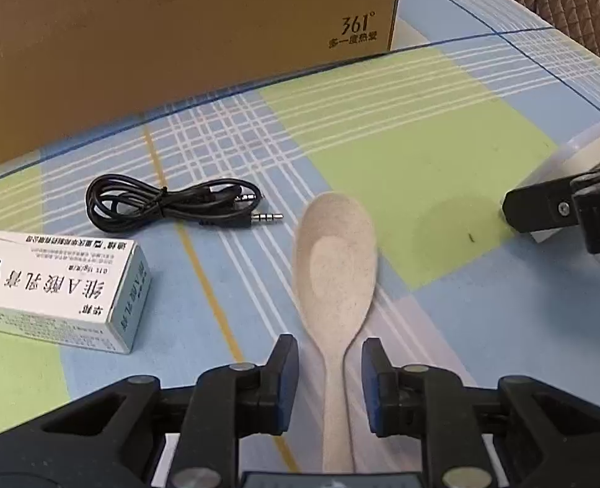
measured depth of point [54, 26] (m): 0.194
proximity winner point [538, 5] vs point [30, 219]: point [30, 219]
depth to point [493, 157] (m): 0.245
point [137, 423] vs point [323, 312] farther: point [323, 312]
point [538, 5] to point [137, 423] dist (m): 0.960
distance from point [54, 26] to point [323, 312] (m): 0.195
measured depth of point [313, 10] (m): 0.257
